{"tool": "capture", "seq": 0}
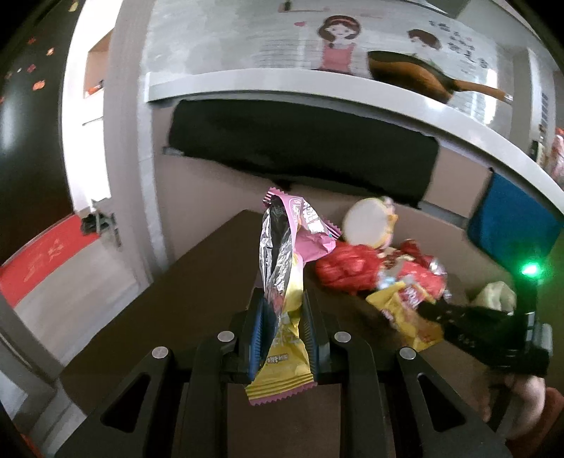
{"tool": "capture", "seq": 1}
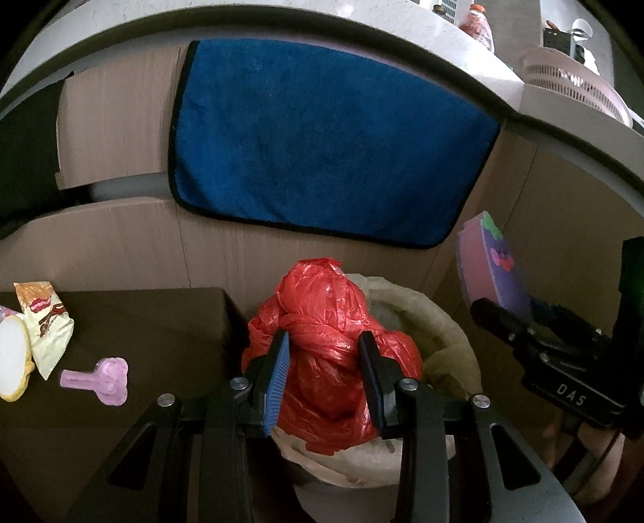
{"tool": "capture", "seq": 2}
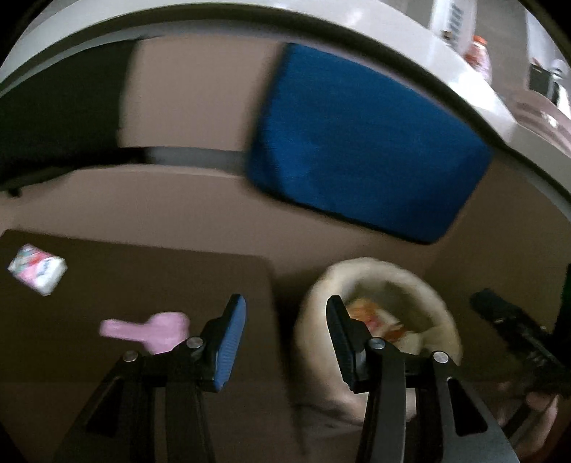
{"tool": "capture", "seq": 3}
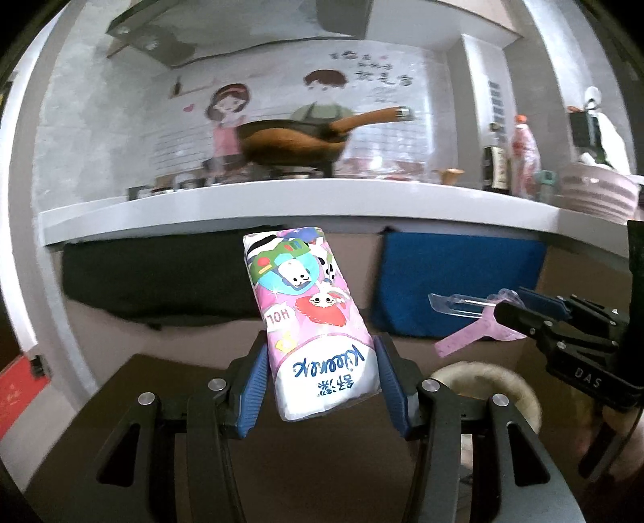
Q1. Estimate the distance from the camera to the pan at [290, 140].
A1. 472mm

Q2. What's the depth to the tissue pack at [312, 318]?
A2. 110mm

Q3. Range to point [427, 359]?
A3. 436mm

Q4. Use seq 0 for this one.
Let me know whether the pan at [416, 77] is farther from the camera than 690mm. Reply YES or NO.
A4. NO

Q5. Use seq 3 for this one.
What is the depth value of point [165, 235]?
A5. 387mm

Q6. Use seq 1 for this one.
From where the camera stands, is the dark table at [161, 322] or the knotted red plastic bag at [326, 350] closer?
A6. the knotted red plastic bag

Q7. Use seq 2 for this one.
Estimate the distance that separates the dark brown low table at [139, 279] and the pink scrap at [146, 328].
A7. 72mm

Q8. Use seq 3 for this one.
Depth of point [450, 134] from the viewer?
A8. 781mm

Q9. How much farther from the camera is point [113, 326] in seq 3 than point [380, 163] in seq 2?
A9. 206mm

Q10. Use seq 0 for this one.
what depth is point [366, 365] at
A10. 59mm

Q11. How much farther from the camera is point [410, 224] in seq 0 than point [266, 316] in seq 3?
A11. 306mm

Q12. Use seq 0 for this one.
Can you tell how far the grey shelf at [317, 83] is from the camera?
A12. 330mm

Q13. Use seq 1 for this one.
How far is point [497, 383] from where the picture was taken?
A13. 280mm

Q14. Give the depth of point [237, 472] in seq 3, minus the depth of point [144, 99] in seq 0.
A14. -227mm

